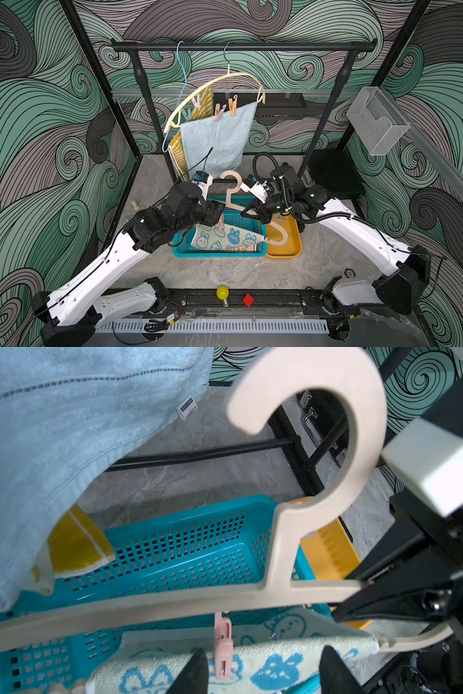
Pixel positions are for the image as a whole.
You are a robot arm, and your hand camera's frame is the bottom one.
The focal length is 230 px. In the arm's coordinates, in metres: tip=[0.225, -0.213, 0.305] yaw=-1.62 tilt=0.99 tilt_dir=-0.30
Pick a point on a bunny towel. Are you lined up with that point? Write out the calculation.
Bunny towel: pixel (281, 669)
Spot straight below the gripper: (196, 652)
Error right in the picture ~ 0.058 m
Error up in the picture ~ -0.013 m
Picture right, in the arm's axes = (cos(yaw), sin(yaw)) = (cos(-1.62), sin(-1.62)) = (-0.049, -0.999)
Picture up, in the arm's axes = (-sin(yaw), cos(yaw)) = (0.999, -0.049)
Move = error right * picture right + error up * picture up = 0.058 * (-0.049, -0.999) + (-0.013) * (0.999, -0.049) = (-0.016, -0.057) m
New position = tip + move = (0.225, -0.213) + (-0.016, -0.057) = (0.209, -0.270) m
Length of the move = sqrt((-0.016)**2 + (-0.057)**2) = 0.059 m
Lined up (within 0.02 m)? 0.059 >= 0.02, so no
